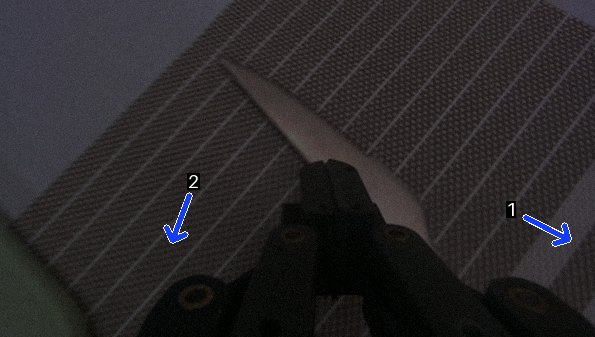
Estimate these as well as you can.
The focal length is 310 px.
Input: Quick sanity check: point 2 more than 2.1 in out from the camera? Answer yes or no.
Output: Yes.
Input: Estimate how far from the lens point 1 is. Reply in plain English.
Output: Point 1 lies at roughly 4.1 in from the camera.
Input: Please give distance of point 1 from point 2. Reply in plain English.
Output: The vector from point 1 to point 2 has a length of 5.5 in.
